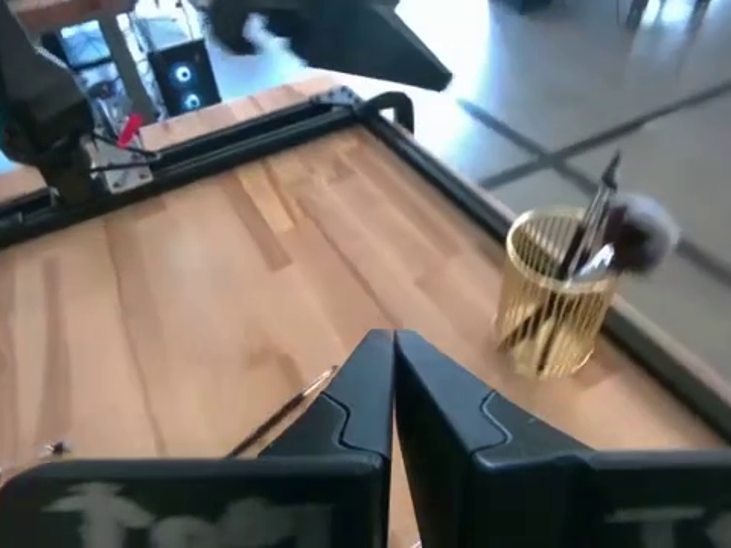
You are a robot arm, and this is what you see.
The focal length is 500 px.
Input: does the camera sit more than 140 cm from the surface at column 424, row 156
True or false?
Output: false
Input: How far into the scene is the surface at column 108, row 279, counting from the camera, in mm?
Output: 497 mm
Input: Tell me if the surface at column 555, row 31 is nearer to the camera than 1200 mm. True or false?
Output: false
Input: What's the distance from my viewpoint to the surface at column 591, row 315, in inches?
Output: 13.8 in
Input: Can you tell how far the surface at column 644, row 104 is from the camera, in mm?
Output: 2268 mm
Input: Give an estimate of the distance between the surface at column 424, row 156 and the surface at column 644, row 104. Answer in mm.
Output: 2156 mm
